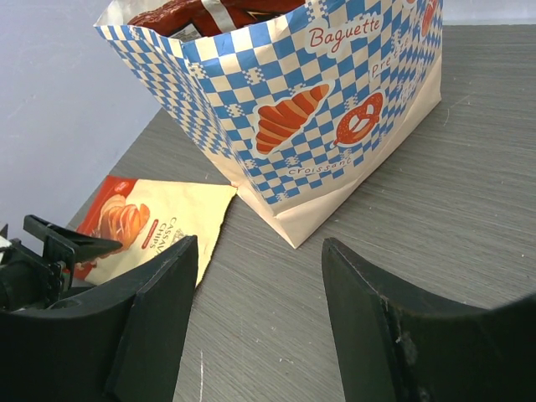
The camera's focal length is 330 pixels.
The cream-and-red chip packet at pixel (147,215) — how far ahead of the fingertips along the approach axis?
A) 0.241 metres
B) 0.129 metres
A
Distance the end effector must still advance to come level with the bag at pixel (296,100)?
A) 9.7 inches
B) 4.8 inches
B
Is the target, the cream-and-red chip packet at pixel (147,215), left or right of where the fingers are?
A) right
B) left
B
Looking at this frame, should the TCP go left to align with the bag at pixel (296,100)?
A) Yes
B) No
B
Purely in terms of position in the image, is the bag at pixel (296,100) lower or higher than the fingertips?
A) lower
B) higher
B
